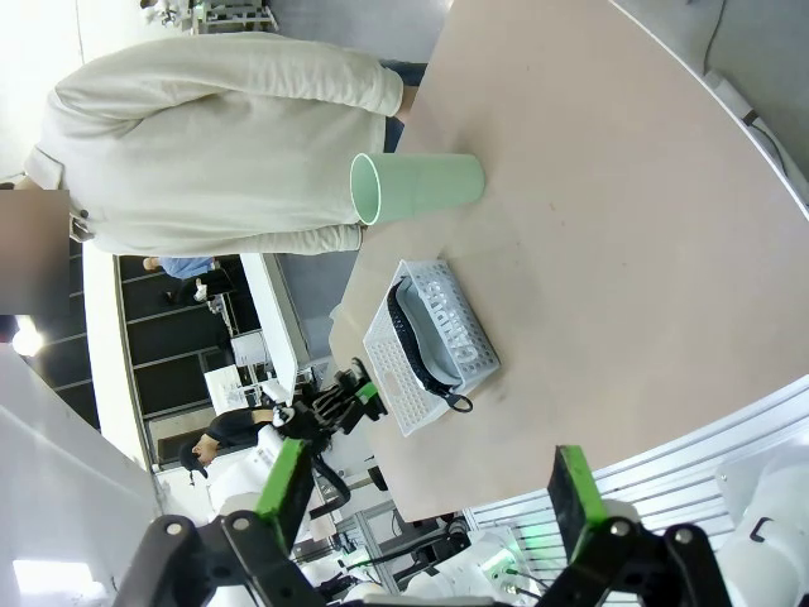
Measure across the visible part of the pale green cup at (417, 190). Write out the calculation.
True size ≈ 6.8 cm
Endpoints: (417, 154), (417, 214)
Size in the image = 214 − 154 = 60 px
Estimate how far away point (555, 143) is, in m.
0.441
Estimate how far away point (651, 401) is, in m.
0.406
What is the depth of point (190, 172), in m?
0.679
